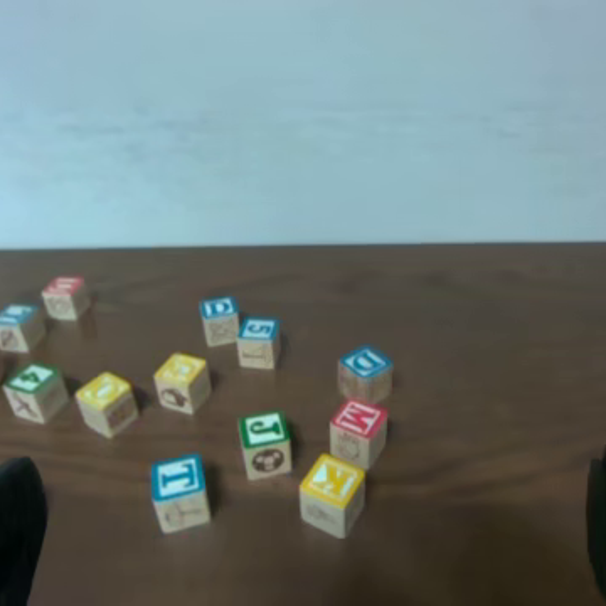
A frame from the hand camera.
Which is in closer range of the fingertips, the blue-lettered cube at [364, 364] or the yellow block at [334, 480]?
The yellow block

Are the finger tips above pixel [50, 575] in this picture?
Yes

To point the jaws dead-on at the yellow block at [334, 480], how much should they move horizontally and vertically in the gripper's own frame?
1.5 cm right; 16.1 cm down

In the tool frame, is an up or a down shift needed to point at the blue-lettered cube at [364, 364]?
Down

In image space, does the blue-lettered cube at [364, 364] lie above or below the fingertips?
Above

